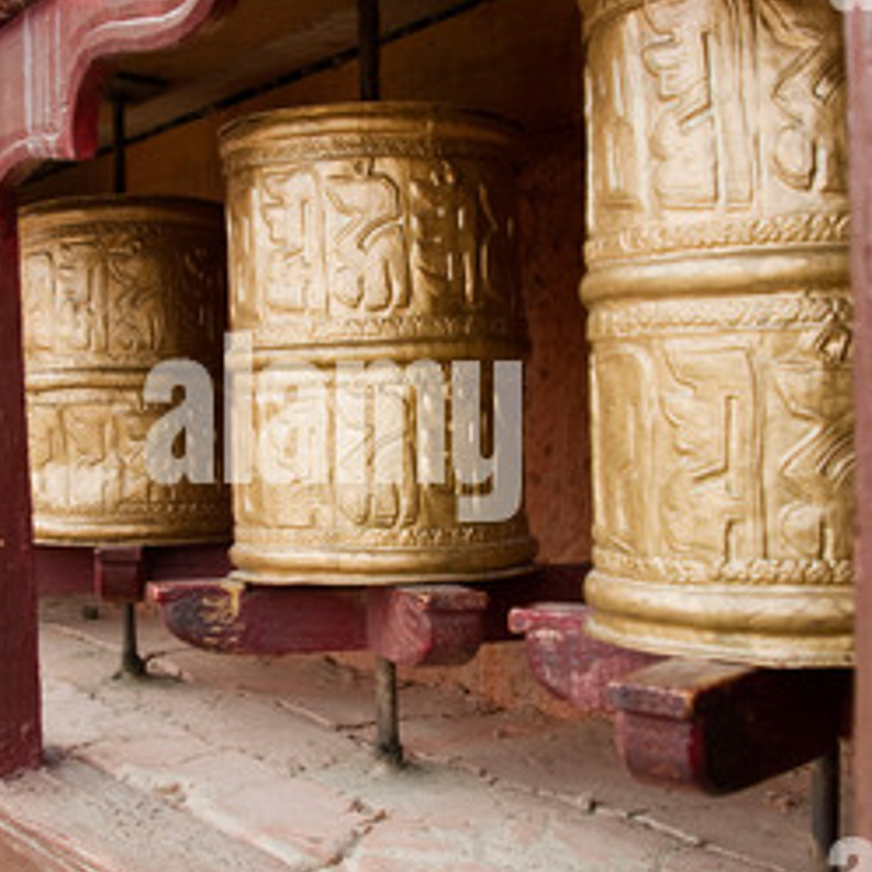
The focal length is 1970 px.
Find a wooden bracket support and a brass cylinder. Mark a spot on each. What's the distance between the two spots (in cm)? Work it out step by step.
Wooden bracket support: at (355, 625), depth ~ 139.5 cm
Brass cylinder: at (372, 344), depth ~ 133.4 cm
Offset in the image plane ~ 19.4 cm
Depth offset = 139.5 - 133.4 = 6.1 cm
Straight-line distance = sqrt(offset in the image plane**2 + depth offset**2) = sqrt(19.4**2 + 6.1**2) = 20.3 cm
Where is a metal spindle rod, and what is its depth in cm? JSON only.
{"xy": [376, 92], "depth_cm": 145.2}
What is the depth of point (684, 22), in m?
1.051
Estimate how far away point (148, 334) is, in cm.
168.0
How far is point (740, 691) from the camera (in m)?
1.025
